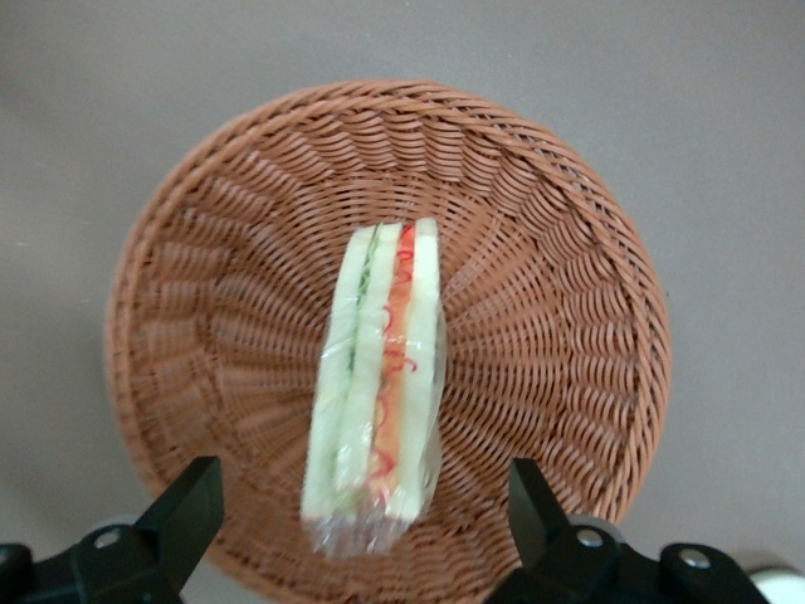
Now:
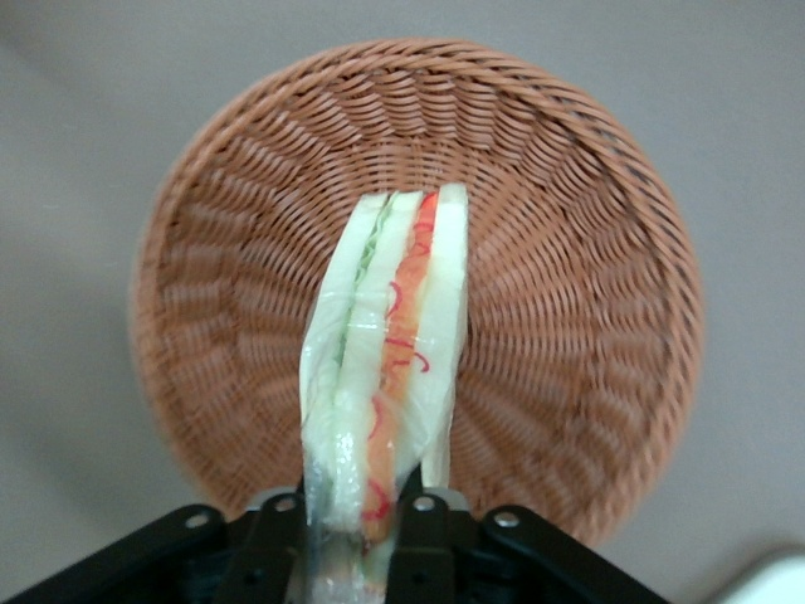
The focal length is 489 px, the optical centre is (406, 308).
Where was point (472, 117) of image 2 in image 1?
[441, 153]
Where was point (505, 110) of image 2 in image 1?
[471, 146]
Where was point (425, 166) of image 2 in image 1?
[397, 200]
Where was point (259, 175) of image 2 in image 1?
[232, 212]
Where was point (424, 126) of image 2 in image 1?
[394, 161]
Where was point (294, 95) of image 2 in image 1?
[264, 135]
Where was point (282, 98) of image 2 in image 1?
[252, 139]
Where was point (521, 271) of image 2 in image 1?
[493, 300]
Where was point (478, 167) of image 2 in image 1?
[449, 200]
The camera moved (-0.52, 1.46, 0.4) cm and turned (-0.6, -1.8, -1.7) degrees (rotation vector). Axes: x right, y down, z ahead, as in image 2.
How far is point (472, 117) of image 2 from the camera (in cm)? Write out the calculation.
In image 1: (441, 153)
Lens distortion: small
Without the rotation = (441, 153) rotated by (0.6, 1.8, 1.7) degrees = (461, 148)
Shift in y = 148 - 117 = 31 px
Pixels from centre = 148 - 308 = -160 px
Depth = (focal length * move down - pixels from centre * move ahead) / shift = (489 * 1.46 - (-160) * 0.4) / 31 = (713.94 - (-64)) / 31 = 777.94 / 31 = 25.1 cm
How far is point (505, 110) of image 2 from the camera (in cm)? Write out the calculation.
In image 1: (471, 146)
Lens distortion: small
Without the rotation = (471, 146) rotated by (0.6, 1.8, 1.7) degrees = (492, 142)
Shift in y = 142 - 110 = 32 px
Pixels from centre = 142 - 308 = -166 px
Depth = (focal length * move down - pixels from centre * move ahead) / shift = (489 * 1.46 - (-166) * 0.4) / 32 = (713.94 - (-66.4)) / 32 = 780.34 / 32 = 24.4 cm
